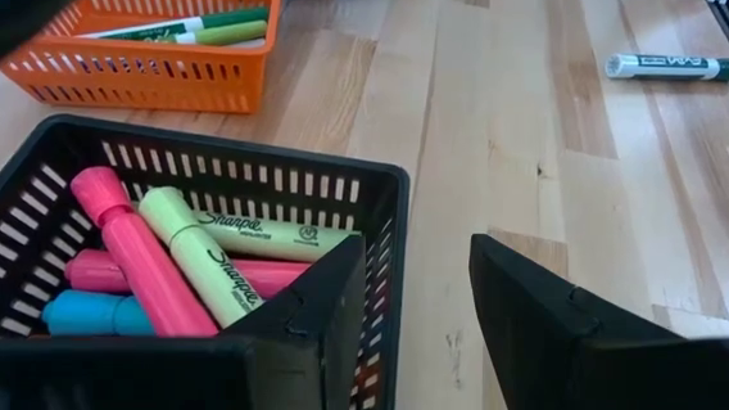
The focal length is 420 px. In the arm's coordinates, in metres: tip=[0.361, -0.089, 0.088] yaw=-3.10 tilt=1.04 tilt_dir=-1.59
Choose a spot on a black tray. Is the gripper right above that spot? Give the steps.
Black tray: pixel (279, 192)
Spot straight below the gripper: (400, 317)
Gap right in the picture ~ -0.051 m
Gap up in the picture ~ 0.063 m
Picture right, in the arm's axes = (cos(yaw), sin(yaw)) = (cos(-3.10), sin(-3.10)) = (-0.999, -0.042)
Picture up, in the arm's axes = (-sin(yaw), cos(yaw)) = (0.042, -0.999)
Move = gap right * picture right + gap up * picture up = -0.051 * (-0.999, -0.042) + 0.063 * (0.042, -0.999) = (0.054, -0.061) m
Target = tip + move = (0.361, -0.089) + (0.054, -0.061) = (0.415, -0.150) m
Length of the move = sqrt(0.054**2 + (-0.061)**2) = 0.081 m
Lined up (within 0.02 m)? 0.081 >= 0.02, so no
